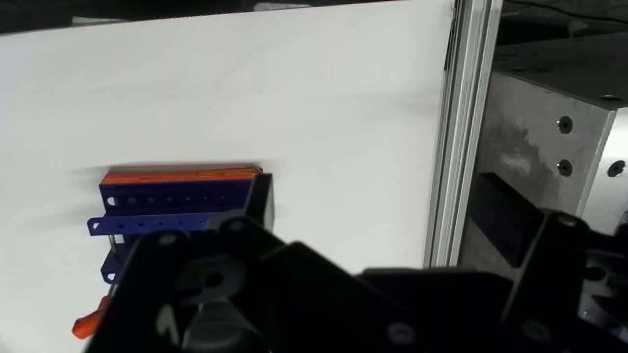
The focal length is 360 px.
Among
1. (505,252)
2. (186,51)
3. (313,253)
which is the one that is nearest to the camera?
(313,253)

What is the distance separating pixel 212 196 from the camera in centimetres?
42.0

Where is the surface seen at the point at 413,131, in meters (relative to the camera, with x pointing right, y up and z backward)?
(0.119, 0.057, -0.440)

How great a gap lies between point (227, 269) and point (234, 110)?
1.038 feet

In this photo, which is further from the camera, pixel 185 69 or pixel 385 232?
pixel 385 232

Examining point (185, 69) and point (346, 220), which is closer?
point (185, 69)

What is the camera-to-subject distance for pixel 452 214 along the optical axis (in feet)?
1.562

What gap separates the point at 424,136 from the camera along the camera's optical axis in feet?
1.456

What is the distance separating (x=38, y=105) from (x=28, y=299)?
0.268 metres

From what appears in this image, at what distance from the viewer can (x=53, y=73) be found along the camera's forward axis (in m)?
0.366

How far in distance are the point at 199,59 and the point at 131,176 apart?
0.156 meters

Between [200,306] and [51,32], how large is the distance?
1.238 ft

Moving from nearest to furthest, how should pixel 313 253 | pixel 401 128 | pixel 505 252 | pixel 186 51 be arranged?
1. pixel 313 253
2. pixel 505 252
3. pixel 186 51
4. pixel 401 128

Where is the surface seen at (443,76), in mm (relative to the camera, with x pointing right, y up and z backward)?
(146, 117, -412)

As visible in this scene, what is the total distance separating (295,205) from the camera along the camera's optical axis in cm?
46.3

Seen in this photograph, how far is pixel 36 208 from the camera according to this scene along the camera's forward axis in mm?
422

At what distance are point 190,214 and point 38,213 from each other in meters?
0.187

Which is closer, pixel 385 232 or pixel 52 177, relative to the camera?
pixel 52 177

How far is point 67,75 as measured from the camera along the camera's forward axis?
0.368 m

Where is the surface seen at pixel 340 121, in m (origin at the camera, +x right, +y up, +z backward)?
(0.029, 0.066, -0.423)

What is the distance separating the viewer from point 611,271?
112 mm

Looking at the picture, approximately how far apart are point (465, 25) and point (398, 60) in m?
0.075

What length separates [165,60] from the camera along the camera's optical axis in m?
0.374
